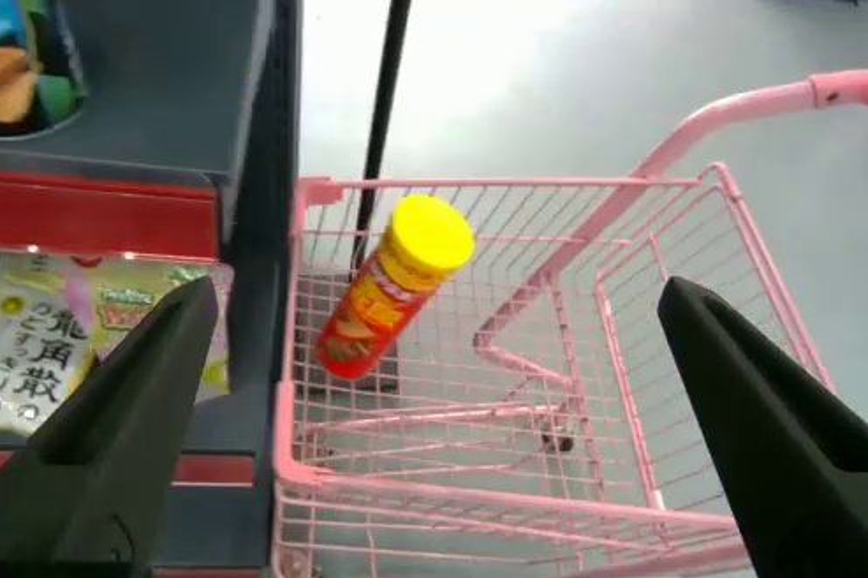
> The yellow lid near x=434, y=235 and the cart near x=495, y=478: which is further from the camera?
The cart.
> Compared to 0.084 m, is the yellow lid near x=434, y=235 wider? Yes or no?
No.
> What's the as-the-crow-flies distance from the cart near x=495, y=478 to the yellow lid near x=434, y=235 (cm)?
Roughly 84.2 cm.
